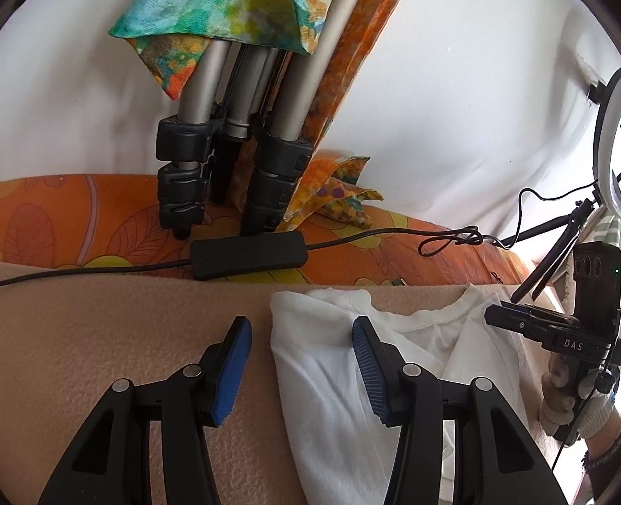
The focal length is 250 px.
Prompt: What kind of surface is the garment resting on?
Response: A soft beige blanket or cover

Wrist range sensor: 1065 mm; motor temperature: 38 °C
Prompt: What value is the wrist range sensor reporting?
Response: 1065 mm

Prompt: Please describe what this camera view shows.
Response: Two black gripper jaws with blue pads reach over a soft beige surface where a white garment lies. Behind it are a cable with a black box, some grey poles with black clamps and colourful patterned fabric against a white wall. On the right, a gloved hand holds another black device.

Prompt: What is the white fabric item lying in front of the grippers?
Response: A white garment, likely a T-shirt

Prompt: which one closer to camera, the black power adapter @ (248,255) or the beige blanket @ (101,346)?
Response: The beige blanket is closer to the camera.

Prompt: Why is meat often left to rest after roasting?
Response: So it keeps more of its juices

